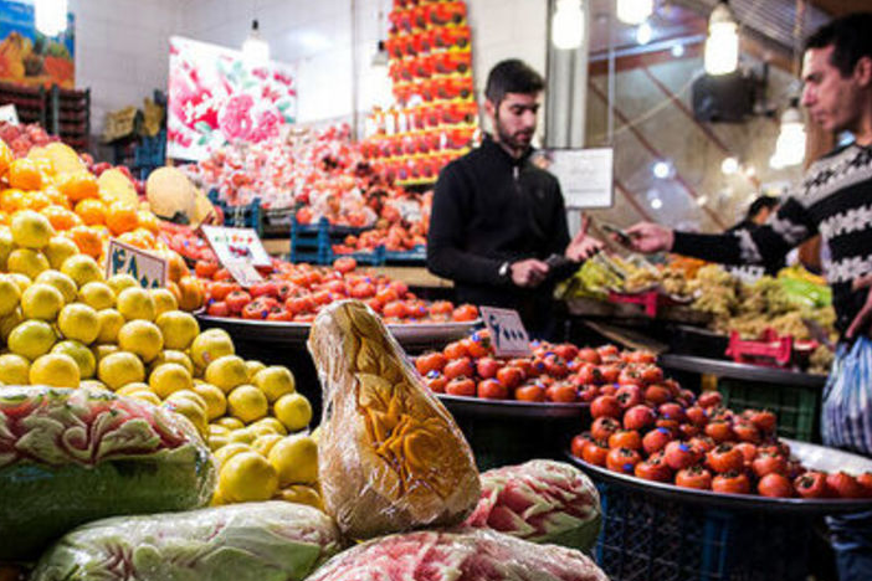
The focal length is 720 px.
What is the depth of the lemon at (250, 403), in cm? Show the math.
Edge pixels: (227, 404), (268, 404)
Real size ≈ 9.6 cm
Apparent size = 268 - 227 = 41 px
Depth = focal length × real size / apparent size = 720 × 9.6 / 41 = 168.6 cm
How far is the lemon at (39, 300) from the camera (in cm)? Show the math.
Edge pixels: (20, 302), (64, 302)
Real size ≈ 10.3 cm
Apparent size = 64 - 20 = 44 px
Depth = focal length × real size / apparent size = 720 × 10.3 / 44 = 168.5 cm
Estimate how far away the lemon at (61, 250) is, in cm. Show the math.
Edge pixels: (50, 267), (76, 245)
Real size ≈ 9.5 cm
Apparent size = √((76 - 50)² + (267 - 245)²) = 34 px
Depth = focal length × real size / apparent size = 720 × 9.5 / 34 = 201.2 cm
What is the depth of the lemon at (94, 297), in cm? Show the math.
Edge pixels: (78, 296), (115, 296)
Real size ≈ 9.2 cm
Apparent size = 115 - 78 = 37 px
Depth = focal length × real size / apparent size = 720 × 9.2 / 37 = 179.0 cm
